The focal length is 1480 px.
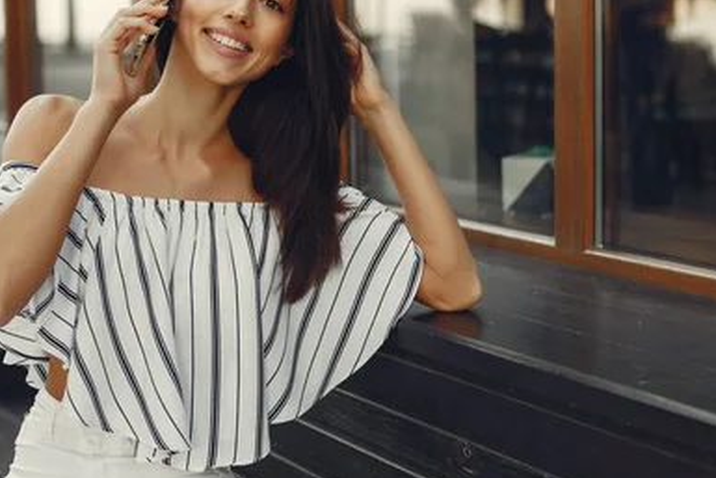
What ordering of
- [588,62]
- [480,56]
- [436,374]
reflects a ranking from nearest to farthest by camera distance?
[436,374] → [588,62] → [480,56]

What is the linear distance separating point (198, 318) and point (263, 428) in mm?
232

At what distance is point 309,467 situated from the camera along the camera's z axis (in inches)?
129

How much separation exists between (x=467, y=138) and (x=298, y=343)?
1906 millimetres

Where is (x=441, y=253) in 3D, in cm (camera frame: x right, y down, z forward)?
(16, 3, 286)

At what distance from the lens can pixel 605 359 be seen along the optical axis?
8.31ft

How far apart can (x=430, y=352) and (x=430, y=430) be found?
0.53 ft

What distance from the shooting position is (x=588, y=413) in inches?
95.0

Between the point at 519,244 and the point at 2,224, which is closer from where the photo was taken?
the point at 2,224

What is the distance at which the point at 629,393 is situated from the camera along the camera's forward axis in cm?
230

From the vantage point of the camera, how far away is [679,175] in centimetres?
468

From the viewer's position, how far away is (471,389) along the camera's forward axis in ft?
8.94

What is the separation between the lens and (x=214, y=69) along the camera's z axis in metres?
2.66

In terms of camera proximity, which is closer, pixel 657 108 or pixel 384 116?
pixel 384 116

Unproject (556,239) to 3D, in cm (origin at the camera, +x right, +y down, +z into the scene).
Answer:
(49, 0, 360)

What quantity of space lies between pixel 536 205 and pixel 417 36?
115 cm

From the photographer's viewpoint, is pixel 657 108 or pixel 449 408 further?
pixel 657 108

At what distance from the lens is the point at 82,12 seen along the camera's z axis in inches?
271

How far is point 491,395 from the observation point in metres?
2.67

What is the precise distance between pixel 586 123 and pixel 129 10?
1.26 metres

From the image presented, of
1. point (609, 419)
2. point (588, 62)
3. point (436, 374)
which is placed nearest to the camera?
point (609, 419)

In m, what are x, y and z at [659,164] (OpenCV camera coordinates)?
(0.90, -0.22, 4.42)

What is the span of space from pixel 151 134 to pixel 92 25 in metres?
4.00
